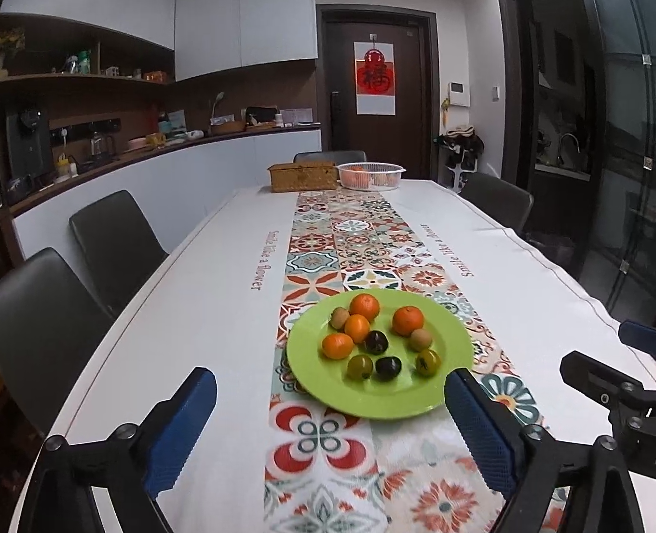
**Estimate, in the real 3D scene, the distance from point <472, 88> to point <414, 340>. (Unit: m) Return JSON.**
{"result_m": 2.52}

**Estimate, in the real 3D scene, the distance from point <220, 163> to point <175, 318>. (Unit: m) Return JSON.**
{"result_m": 1.81}

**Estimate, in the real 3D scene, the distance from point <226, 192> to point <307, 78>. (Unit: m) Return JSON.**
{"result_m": 1.08}

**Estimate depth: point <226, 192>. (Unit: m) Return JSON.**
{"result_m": 2.04}

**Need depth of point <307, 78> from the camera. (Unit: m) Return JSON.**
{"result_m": 1.97}

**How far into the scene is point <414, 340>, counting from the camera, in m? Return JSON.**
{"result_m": 0.34}

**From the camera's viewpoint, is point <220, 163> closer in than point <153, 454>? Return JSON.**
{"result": false}

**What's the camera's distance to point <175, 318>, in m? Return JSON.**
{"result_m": 0.43}

